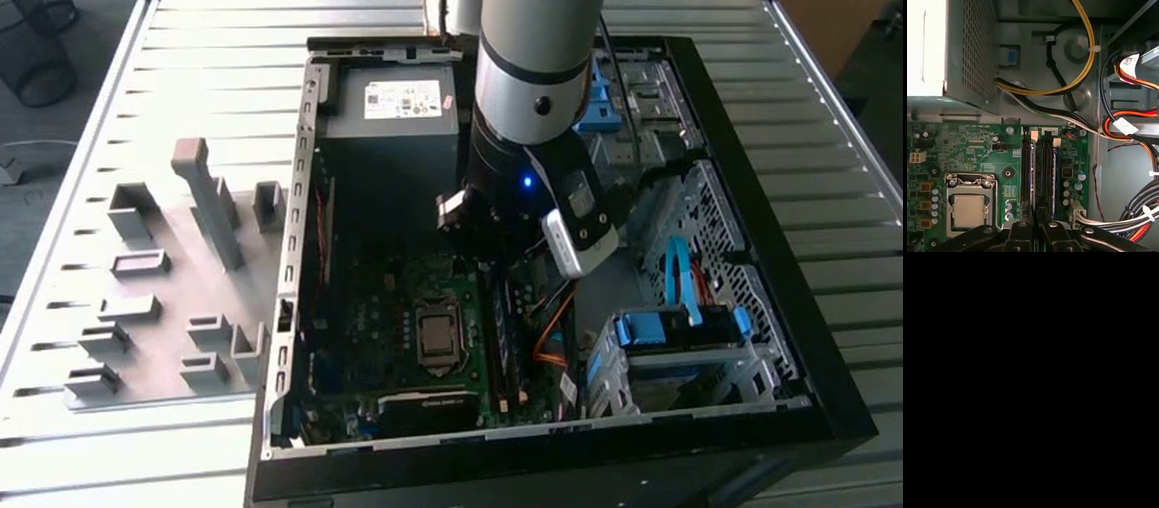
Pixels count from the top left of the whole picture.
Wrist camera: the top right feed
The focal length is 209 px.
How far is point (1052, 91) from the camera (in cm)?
18.1
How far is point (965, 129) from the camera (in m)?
0.211
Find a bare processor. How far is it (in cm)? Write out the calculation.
Position in the image: (970, 211)
Endpoints: (952, 212), (983, 212)
Span in pixels = 983 - 952 = 31 px
Physical span ≈ 3.2 cm
Depth = focal length * physical span / span in pixels = 209 * 3.2 / 31 = 21.6 cm
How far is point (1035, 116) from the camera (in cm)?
21.4
